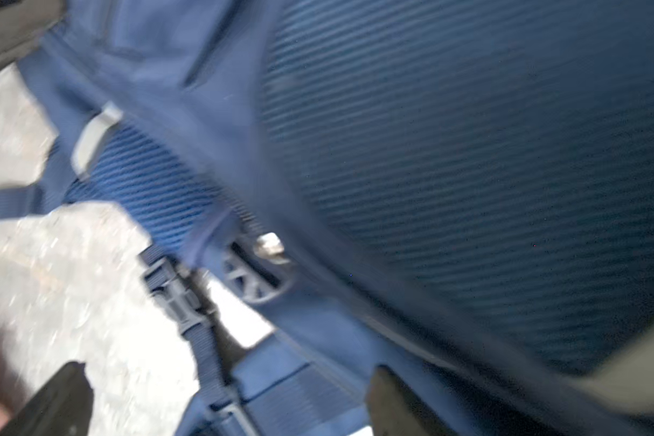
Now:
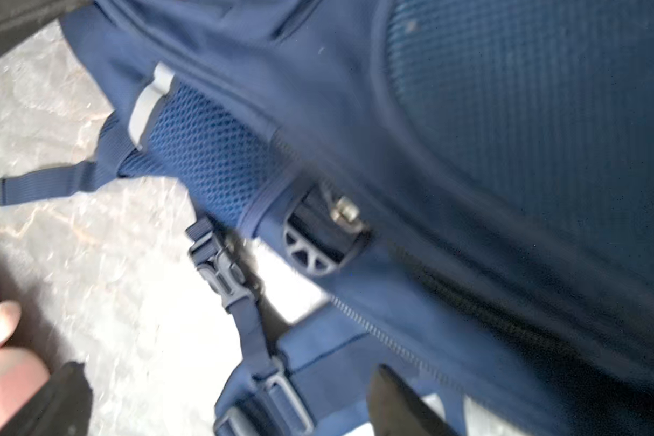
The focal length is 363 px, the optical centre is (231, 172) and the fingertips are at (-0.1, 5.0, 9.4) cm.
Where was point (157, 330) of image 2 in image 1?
[125, 376]
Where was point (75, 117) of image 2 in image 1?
[30, 154]
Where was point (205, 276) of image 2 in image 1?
[159, 303]
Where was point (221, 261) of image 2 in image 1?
[173, 288]
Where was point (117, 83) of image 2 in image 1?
[64, 112]
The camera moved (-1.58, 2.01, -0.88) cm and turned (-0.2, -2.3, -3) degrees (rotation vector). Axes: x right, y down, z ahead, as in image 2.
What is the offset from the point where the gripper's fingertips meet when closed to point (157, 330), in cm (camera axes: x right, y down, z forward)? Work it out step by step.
Match in image 1: (125, 376)
Lens distortion: small, but non-square pixels can throw off triangulation
Depth ≈ 25.9 cm
Right of the camera ≈ -5.2 cm
Down from the camera ≈ 10.6 cm
Offset = (right, down, depth) − fingertips = (-5.2, 10.6, 25.9) − (-0.1, 5.0, 9.4) = (-5.1, 5.6, 16.5) cm
Between the fingers? no
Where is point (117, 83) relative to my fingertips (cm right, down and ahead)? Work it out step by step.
Match in image 1: (64, 112)
Lens distortion: small, but non-square pixels can throw off triangulation
Depth ≈ 17.5 cm
Right of the camera ≈ -5.5 cm
Down from the camera ≈ -4.0 cm
Offset = (right, down, depth) − fingertips = (-5.5, -4.0, 17.5) − (-0.1, 5.0, 9.4) = (-5.4, -9.0, 8.1) cm
Between the fingers? no
